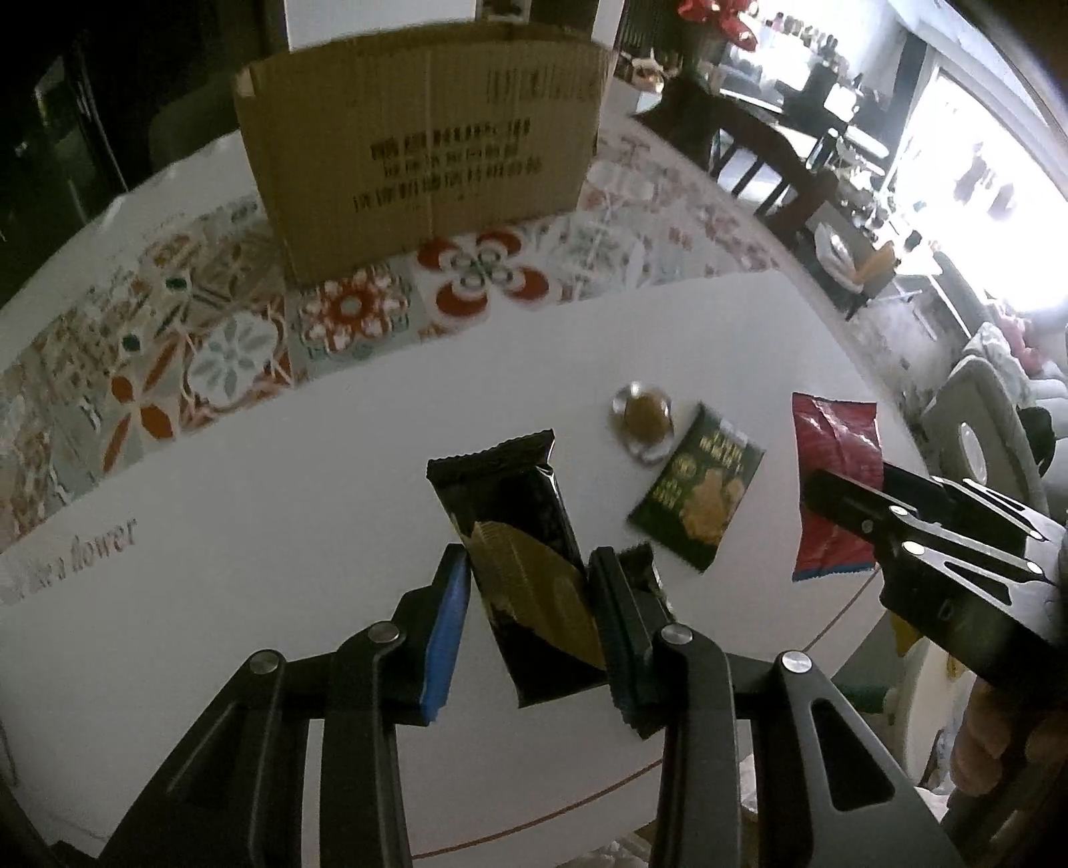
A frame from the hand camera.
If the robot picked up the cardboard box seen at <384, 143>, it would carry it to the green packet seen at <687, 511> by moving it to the right in the frame.
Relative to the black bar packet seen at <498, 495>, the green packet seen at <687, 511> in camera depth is farther.
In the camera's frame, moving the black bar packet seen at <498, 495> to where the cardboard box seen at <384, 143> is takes 7.1 cm left, 18.4 cm up and 5.0 cm forward.
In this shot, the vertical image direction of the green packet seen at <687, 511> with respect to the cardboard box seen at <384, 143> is down.
